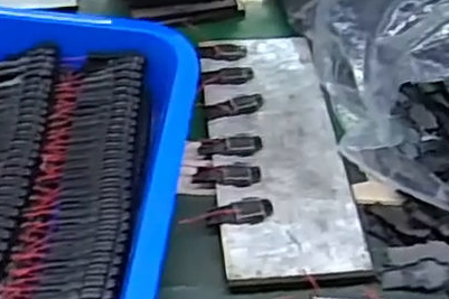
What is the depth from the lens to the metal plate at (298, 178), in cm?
46.2
